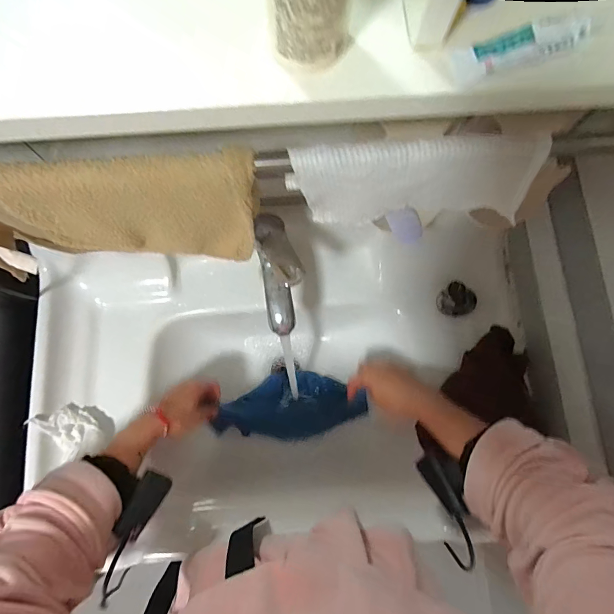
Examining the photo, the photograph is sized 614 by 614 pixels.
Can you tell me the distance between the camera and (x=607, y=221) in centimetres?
40.0

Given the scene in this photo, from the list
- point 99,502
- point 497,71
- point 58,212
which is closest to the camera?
point 497,71

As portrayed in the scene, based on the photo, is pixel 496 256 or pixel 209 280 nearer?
pixel 496 256

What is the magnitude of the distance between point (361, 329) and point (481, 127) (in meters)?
0.42

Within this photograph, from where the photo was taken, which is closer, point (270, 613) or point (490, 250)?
point (270, 613)

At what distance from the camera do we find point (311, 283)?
0.60m

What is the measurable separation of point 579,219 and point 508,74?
288 mm

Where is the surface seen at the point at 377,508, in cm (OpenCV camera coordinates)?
(10.9, 31.6, 56.3)

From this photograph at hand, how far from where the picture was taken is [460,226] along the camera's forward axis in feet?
1.83

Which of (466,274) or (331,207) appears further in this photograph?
(466,274)

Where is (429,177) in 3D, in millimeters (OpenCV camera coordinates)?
(107, -112, 323)

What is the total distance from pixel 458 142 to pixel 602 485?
0.37 meters

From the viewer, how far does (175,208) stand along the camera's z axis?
32.8 centimetres

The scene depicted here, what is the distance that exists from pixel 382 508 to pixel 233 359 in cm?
34.8

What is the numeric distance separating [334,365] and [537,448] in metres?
0.37

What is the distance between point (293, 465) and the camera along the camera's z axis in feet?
2.06

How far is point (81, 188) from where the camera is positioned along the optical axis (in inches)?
11.44

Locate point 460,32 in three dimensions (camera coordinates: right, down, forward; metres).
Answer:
(0.093, -0.166, 0.228)

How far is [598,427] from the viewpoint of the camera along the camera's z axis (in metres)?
0.42

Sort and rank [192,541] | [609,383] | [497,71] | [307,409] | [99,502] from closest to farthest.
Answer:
[497,71], [99,502], [609,383], [192,541], [307,409]

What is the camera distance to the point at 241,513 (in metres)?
0.58

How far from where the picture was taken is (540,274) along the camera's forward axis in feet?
1.63

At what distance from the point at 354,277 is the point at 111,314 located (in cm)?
40.3
